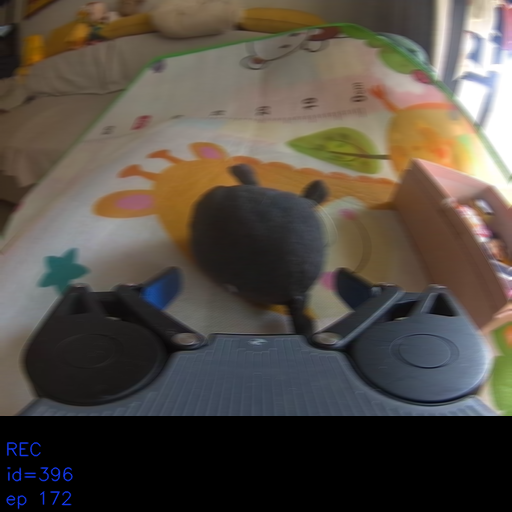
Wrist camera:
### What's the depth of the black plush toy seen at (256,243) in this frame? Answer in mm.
125

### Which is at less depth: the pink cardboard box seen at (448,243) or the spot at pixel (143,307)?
spot at pixel (143,307)

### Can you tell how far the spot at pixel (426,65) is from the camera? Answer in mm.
432

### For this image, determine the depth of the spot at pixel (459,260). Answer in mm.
146

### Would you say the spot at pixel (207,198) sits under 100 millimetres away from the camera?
No.

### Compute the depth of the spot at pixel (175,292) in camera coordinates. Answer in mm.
124

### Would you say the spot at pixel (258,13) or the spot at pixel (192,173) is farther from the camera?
spot at pixel (258,13)

